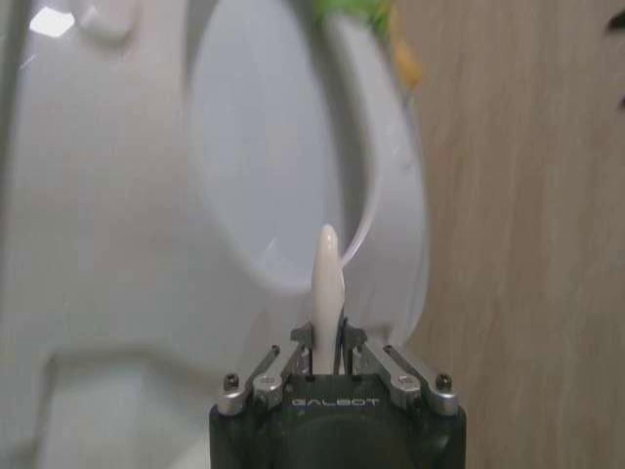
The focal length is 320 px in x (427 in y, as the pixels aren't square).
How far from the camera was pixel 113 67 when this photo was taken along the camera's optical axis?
21.1cm

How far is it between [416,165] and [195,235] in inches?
10.78

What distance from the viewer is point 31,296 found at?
18.7 centimetres

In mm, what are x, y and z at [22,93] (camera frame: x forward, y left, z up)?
(198, 186, 70)

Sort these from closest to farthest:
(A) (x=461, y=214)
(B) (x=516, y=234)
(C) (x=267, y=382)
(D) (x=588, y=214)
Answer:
(C) (x=267, y=382) → (D) (x=588, y=214) → (B) (x=516, y=234) → (A) (x=461, y=214)

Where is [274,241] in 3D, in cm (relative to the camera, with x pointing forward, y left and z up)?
(34.0, 4.5, -0.1)

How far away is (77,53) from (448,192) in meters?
0.680

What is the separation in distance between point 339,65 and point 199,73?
0.163 meters

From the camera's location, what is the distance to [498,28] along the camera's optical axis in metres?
0.659

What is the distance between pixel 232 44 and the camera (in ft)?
1.157

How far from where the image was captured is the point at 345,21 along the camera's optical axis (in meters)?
0.402

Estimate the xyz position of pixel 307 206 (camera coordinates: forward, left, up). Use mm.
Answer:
(372, 11, 29)

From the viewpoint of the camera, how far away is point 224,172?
1.042ft

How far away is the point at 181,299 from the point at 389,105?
0.966 ft

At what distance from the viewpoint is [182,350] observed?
231 millimetres

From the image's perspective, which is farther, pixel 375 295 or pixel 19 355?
pixel 375 295

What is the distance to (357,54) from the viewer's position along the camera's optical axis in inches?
15.30

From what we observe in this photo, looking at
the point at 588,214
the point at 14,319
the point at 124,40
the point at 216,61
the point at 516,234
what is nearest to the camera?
the point at 14,319

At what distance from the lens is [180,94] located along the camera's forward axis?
0.226 m

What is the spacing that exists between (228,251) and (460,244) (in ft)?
1.902

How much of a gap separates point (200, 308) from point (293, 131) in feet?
0.675

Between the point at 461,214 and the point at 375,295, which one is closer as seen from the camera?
the point at 375,295
